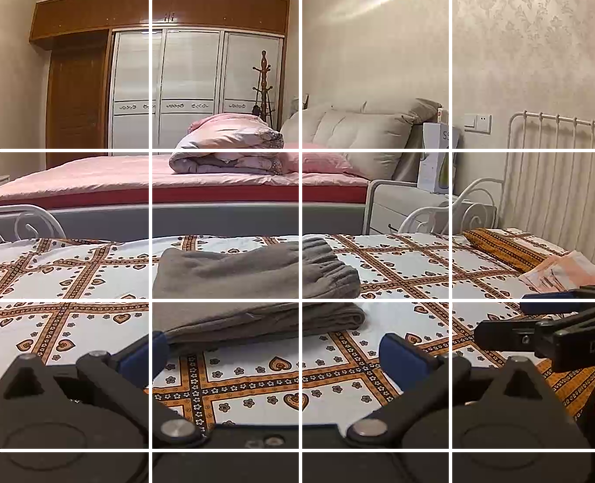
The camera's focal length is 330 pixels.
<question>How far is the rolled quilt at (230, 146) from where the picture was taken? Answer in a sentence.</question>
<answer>The depth of the rolled quilt at (230, 146) is 145.9cm.</answer>
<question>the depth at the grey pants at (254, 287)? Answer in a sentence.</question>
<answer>From the viewpoint of this photo, the grey pants at (254, 287) is 46.2cm away.</answer>
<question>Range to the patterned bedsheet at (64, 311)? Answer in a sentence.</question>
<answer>Seen from the camera, the patterned bedsheet at (64, 311) lies at a depth of 39.4cm.</answer>
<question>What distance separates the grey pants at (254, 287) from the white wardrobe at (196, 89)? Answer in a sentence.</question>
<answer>The segment joining the grey pants at (254, 287) and the white wardrobe at (196, 89) has a length of 387.2cm.</answer>
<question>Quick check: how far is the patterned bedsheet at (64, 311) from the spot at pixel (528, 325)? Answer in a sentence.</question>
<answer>In the real scene, the patterned bedsheet at (64, 311) and the spot at pixel (528, 325) are separated by 54.7cm, point to point.</answer>
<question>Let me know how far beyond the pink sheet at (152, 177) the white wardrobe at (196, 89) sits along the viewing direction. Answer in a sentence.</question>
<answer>The camera's distance to the white wardrobe at (196, 89) is greater than its distance to the pink sheet at (152, 177) by 223.6cm.</answer>
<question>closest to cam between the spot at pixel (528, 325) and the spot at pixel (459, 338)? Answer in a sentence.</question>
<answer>Of the spot at pixel (459, 338) and the spot at pixel (528, 325), the one nearer the lens is the spot at pixel (528, 325).</answer>
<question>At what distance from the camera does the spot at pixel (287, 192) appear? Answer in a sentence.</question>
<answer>The distance between the lens and the spot at pixel (287, 192) is 145.4cm.</answer>
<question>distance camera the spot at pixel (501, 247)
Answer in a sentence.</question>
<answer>Along the camera's viewing axis, the spot at pixel (501, 247) is 89.2cm out.</answer>
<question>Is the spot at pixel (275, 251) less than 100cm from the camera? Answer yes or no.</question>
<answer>Yes</answer>
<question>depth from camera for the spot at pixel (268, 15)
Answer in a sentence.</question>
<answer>Measured from the camera, the spot at pixel (268, 15) is 354.6cm away.</answer>
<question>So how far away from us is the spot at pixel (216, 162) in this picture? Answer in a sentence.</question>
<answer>Looking through the camera, the spot at pixel (216, 162) is about 148.3cm away.</answer>
